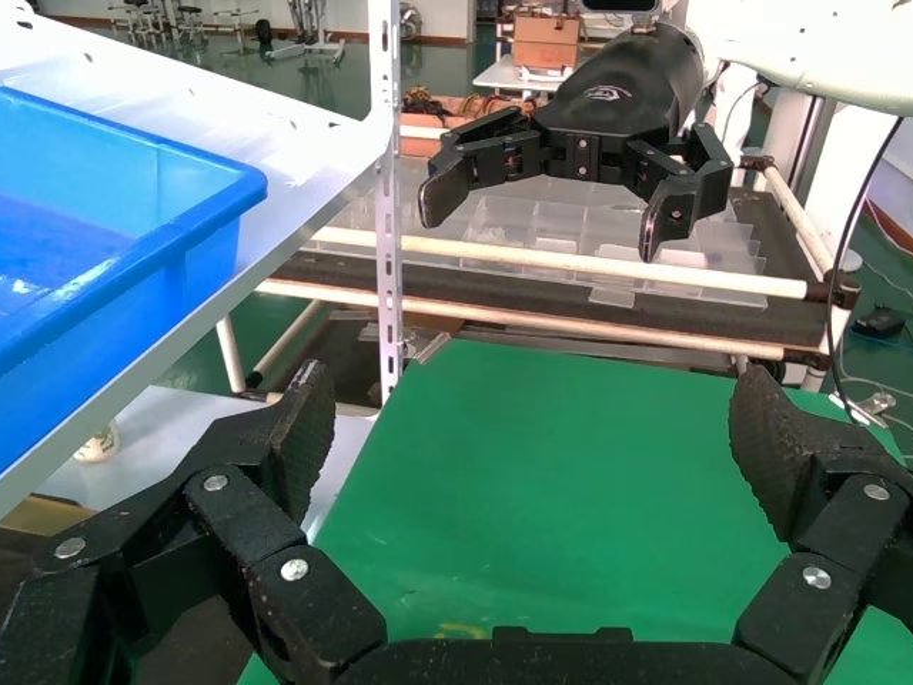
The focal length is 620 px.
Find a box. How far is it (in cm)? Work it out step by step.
Location: (544, 34)
Edge pixels: (514, 41), (578, 43)
Span in the image = √((578 - 514)² + (43 - 41)²) = 64 px
Real span ≈ 27.1 cm
Depth = focal length × real span / span in the image = 620 × 27.1 / 64 = 262.5 cm
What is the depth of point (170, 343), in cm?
35.7
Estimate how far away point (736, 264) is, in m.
1.062
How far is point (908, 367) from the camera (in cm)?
238.0
